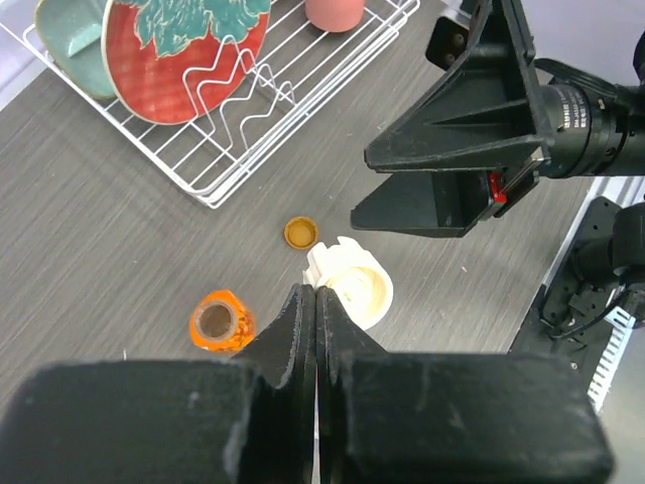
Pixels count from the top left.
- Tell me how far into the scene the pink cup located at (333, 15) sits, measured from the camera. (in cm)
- around 51.9 centimetres
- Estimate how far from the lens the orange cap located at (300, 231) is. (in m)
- around 0.495 metres
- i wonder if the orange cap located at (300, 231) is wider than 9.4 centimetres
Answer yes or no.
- no
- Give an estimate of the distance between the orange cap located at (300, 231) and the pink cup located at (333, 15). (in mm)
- around 290 millimetres
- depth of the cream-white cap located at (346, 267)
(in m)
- around 0.147 metres
